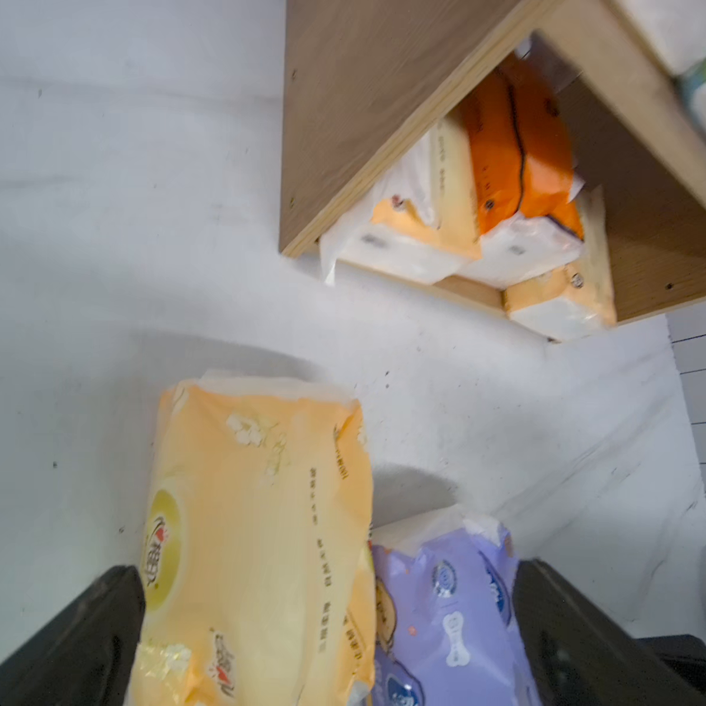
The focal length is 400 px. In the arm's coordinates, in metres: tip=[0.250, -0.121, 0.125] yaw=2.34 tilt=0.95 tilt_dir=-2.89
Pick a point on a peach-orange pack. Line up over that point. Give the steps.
Peach-orange pack: pixel (257, 536)
Going straight down, the gripper lands at: (216, 548)
Gap right in the picture ≈ 0.015 m
Gap up in the picture ≈ 0.004 m
Picture right, in the arm's axes = (cos(yaw), sin(yaw)) = (cos(2.34), sin(2.34)) = (-0.696, 0.718)
Picture up, in the arm's axes = (-sin(yaw), cos(yaw)) = (-0.718, -0.696)
Move = gap right · picture right + gap up · picture up = 0.015 · (-0.696, 0.718) + 0.004 · (-0.718, -0.696) = (-0.013, 0.008) m
Goal = tip + move = (0.250, -0.121) + (-0.013, 0.008) = (0.237, -0.113) m
Length of the move = √((-0.013)² + 0.008²) = 0.015 m
Lined up before the move (within 0.02 m)? 0.015 < 0.02, so yes
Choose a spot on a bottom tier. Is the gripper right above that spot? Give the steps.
Bottom tier: pixel (675, 242)
Going straight down, the gripper lands at: (216, 548)
Gap right in the picture ≈ 0.349 m
Gap up in the picture ≈ 0.202 m
Picture right, in the arm's axes = (cos(yaw), sin(yaw)) = (cos(2.34), sin(2.34)) = (-0.696, 0.718)
Picture up, in the arm's axes = (-sin(yaw), cos(yaw)) = (-0.718, -0.696)
Move = gap right · picture right + gap up · picture up = 0.349 · (-0.696, 0.718) + 0.202 · (-0.718, -0.696) = (-0.388, 0.110) m
Goal = tip + move = (0.250, -0.121) + (-0.388, 0.110) = (-0.138, -0.011) m
Length of the move = √((-0.388)² + 0.110²) = 0.403 m
Lined up (within 0.02 m)? 0.403 ≥ 0.02, so no
